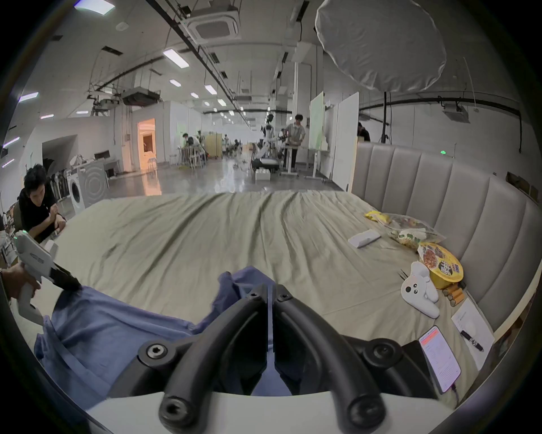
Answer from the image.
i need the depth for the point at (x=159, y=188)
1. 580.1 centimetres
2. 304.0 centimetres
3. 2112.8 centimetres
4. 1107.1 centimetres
2
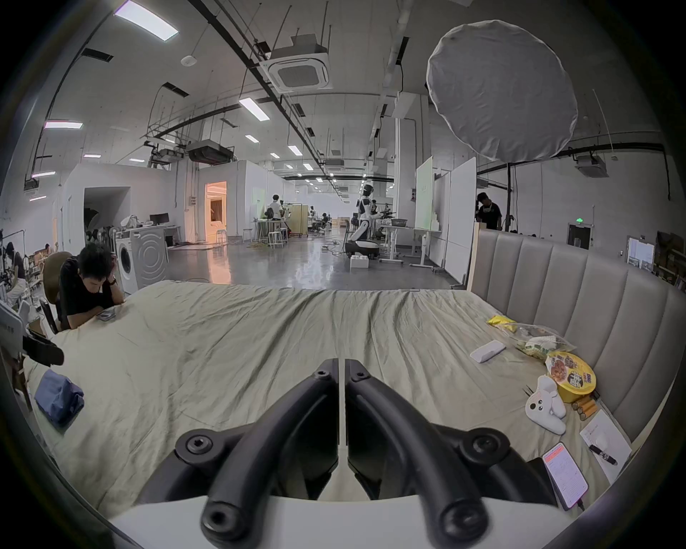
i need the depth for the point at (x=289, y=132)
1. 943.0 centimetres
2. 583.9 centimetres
2
